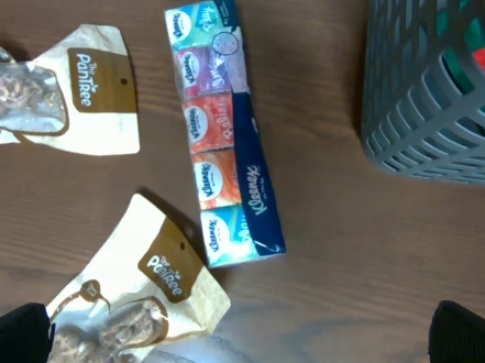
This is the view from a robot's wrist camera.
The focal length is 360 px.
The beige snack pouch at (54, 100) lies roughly 357 millimeters from the fingertips.
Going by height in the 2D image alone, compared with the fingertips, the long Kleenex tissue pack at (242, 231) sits higher.
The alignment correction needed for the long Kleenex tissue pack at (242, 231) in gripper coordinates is 21 millimeters to the right and 96 millimeters down.
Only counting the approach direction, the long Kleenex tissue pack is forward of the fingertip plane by 206 millimeters.
